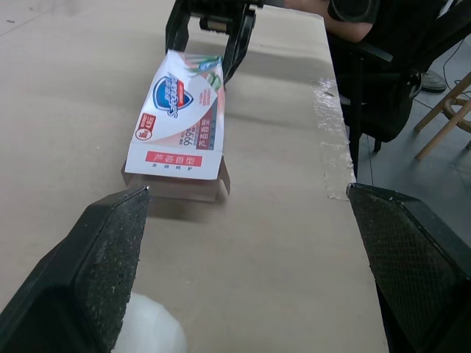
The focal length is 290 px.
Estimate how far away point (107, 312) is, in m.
0.067
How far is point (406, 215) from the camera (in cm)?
7.0
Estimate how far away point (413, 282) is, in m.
0.068
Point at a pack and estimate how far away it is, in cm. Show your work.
Pixel: (179, 118)
Endpoints: (141, 110), (224, 121)
Size in the image = sqrt((224 - 141)**2 + (121 - 110)**2) = 84 px
Actual size ~ 5.7 cm
Distance = focal length * actual size / size in the image = 290 * 5.7 / 84 = 19.7 cm
